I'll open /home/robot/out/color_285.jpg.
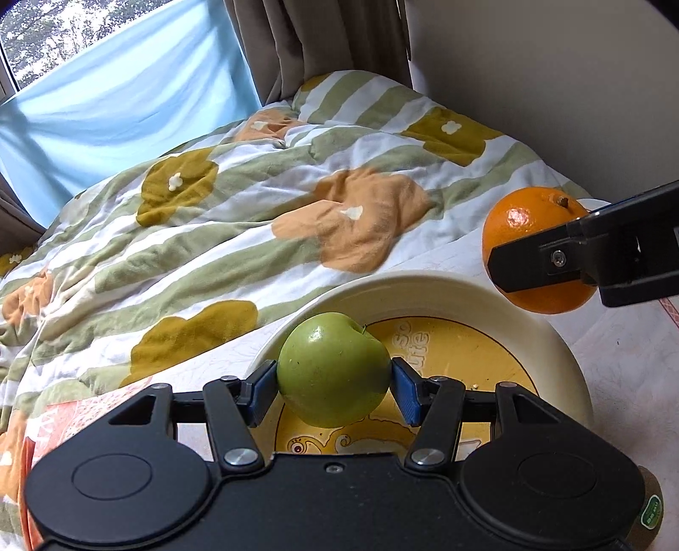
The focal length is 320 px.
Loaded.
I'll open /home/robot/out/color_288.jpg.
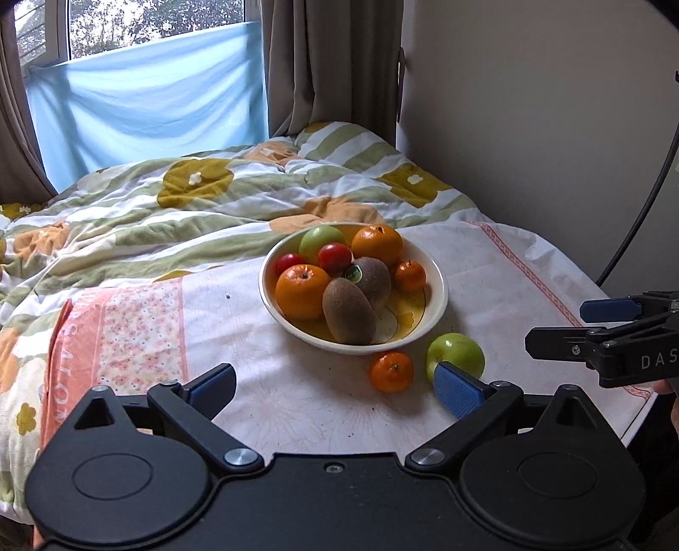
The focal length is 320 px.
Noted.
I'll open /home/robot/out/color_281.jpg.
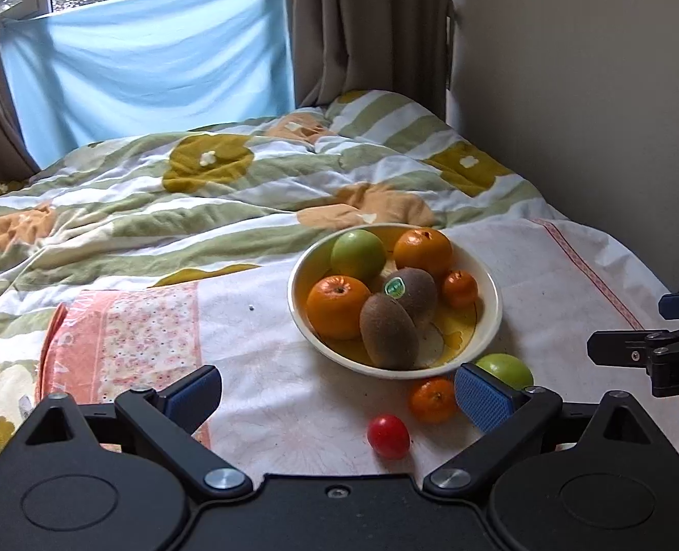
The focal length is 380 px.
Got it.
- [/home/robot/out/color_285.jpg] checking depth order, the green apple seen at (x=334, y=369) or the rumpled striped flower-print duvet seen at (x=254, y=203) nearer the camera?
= green apple
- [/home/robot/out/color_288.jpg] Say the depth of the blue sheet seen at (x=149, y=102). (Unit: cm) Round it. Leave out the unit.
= 107
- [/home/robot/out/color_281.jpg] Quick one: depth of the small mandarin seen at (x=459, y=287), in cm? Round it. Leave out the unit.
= 35
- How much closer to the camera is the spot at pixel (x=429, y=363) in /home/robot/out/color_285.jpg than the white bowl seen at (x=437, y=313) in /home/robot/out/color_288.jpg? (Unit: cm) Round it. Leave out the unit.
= 11
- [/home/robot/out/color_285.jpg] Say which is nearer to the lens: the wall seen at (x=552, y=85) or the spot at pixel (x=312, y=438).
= spot at pixel (x=312, y=438)
